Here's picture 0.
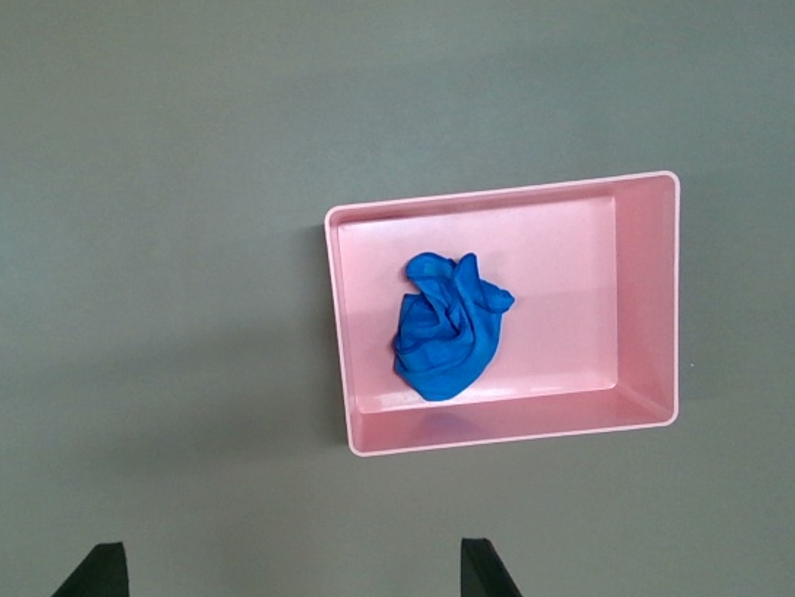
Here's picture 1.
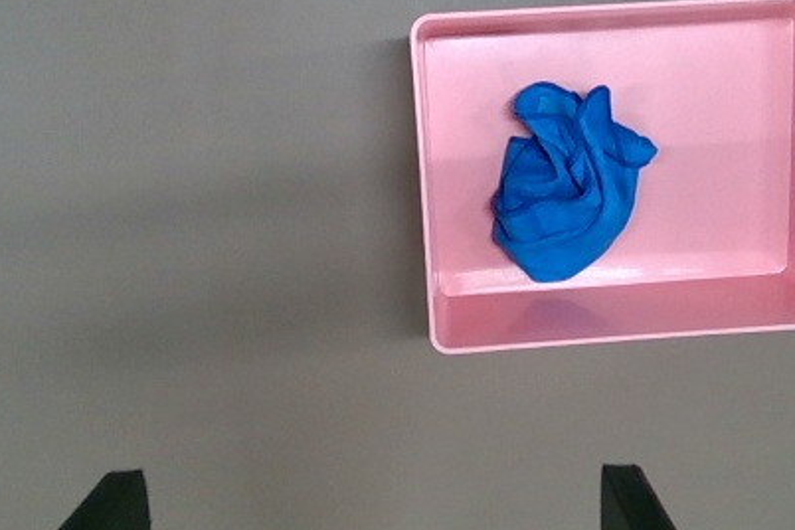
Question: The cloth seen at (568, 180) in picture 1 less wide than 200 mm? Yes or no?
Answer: Yes

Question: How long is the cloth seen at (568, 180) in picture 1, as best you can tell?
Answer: Approx. 161 mm

